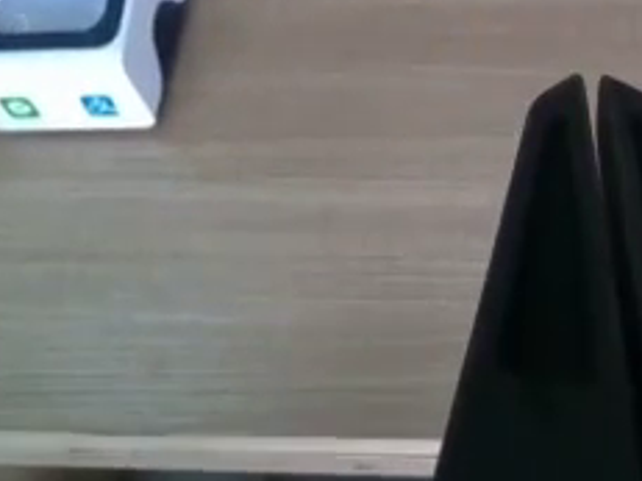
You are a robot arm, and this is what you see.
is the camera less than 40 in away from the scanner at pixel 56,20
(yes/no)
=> Yes.
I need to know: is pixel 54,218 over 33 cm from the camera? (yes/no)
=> Yes.
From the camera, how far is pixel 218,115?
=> Estimated at 52.1 cm.
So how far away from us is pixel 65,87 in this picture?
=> About 50.8 cm.
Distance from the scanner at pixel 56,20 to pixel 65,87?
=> Estimated: 3.5 cm.
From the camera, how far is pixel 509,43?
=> Somewhere near 50.5 cm.
